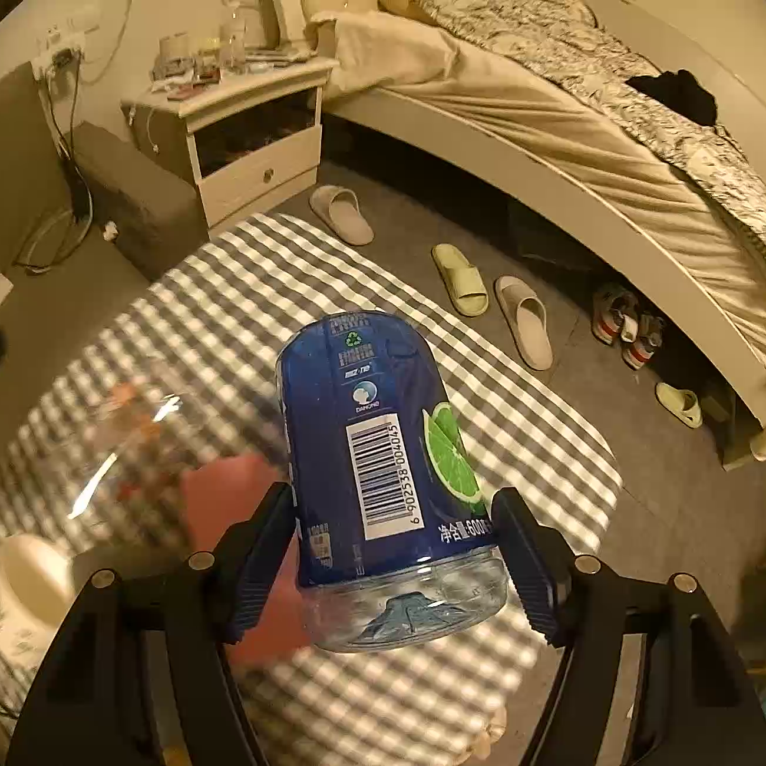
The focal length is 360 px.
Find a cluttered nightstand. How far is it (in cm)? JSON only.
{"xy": [243, 139], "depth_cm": 85.4}
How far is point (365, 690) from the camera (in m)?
0.16
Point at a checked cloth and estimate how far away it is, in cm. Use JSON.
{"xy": [220, 317], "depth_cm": 24.1}
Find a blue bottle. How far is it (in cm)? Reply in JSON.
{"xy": [400, 565], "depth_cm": 8.6}
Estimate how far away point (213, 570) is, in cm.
7.0
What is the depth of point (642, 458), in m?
0.87
